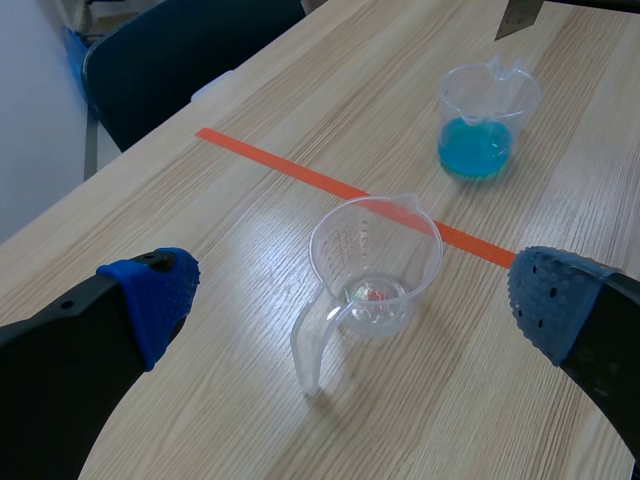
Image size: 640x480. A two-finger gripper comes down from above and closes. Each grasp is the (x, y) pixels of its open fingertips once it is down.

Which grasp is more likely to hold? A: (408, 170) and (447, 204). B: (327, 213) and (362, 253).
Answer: B

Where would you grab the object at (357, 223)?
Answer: [[295, 317], [359, 290]]

